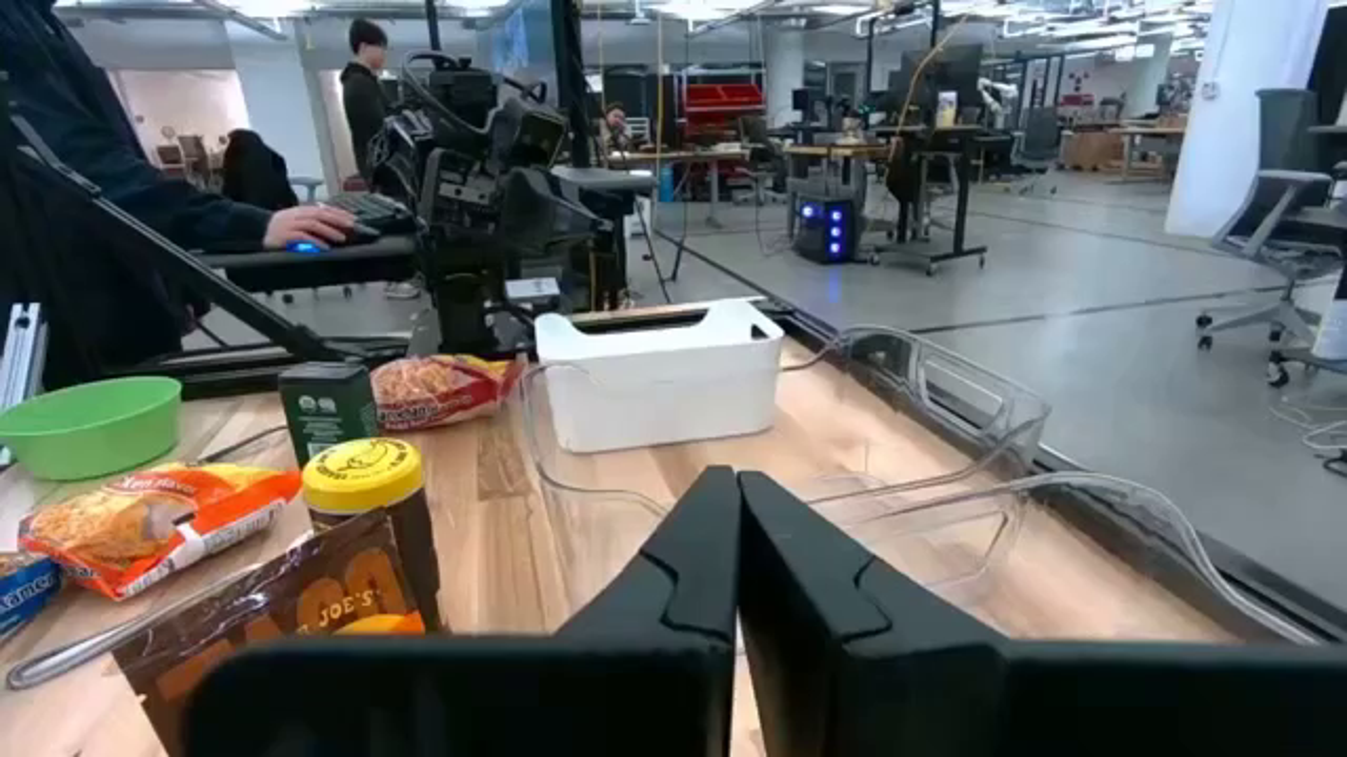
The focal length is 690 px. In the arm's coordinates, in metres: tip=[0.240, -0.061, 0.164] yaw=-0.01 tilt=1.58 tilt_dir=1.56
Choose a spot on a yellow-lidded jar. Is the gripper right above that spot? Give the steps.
Yellow-lidded jar: pixel (363, 476)
Where the gripper would land: below the picture
Offset right in the picture ≈ -0.144 m
Offset up in the picture ≈ 0.159 m
Picture right, in the arm's axes = (cos(yaw), sin(yaw)) = (cos(-0.01), sin(-0.01)) = (1.000, -0.010)
Picture up, in the arm's axes = (-sin(yaw), cos(yaw)) = (0.010, 1.000)
Move = offset right × picture right + offset up × picture up = -0.144 × (1.000, -0.010) + 0.159 × (0.010, 1.000) = (-0.142, 0.160) m
New position = tip + move = (0.240, -0.061) + (-0.142, 0.160) = (0.098, 0.099) m
Distance to move = √((-0.142)² + 0.160²) = 0.214 m
Lined up (within 0.02 m)? 0.214 ≥ 0.02, so no
